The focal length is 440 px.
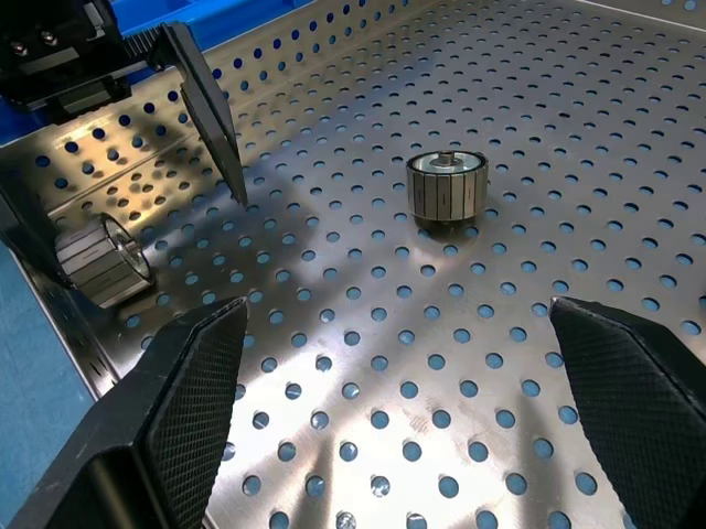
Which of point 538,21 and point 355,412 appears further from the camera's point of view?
point 538,21

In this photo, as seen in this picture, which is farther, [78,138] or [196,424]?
[78,138]

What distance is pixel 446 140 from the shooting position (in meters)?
0.244

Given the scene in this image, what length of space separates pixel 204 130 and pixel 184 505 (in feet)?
0.486

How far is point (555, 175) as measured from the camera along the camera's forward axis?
218 mm

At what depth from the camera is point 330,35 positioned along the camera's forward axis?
306mm

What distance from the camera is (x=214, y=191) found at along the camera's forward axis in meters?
0.237

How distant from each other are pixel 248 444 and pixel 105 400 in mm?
98

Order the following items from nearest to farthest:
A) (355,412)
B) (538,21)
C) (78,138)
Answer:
(355,412), (78,138), (538,21)

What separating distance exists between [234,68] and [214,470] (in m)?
0.252

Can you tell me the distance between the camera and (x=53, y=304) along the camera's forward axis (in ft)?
0.541

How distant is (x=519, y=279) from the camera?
18.3 cm

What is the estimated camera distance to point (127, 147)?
25.0 cm

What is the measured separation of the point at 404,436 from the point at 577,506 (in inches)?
2.19

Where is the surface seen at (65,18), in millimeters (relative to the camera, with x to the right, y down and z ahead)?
(-101, -89, 156)

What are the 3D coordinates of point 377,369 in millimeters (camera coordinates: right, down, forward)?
(12, 40, 165)

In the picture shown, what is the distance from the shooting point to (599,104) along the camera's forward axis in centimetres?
25.0

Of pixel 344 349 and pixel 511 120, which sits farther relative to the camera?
pixel 511 120

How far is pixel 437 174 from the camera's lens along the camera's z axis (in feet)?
0.590

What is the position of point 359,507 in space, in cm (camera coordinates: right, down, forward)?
(0.4, 7.7, 13.7)

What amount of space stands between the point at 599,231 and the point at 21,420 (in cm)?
24.6

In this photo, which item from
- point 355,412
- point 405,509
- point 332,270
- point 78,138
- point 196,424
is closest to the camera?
point 196,424

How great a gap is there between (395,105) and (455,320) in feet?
0.509
